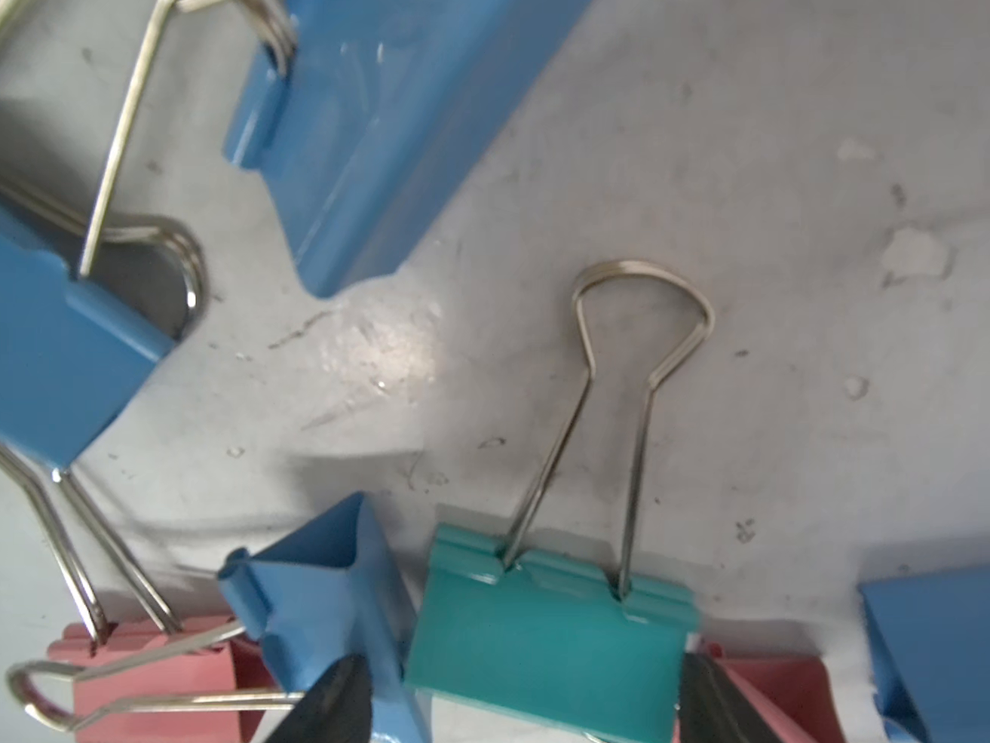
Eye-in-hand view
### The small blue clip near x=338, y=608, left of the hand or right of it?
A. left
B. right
A.

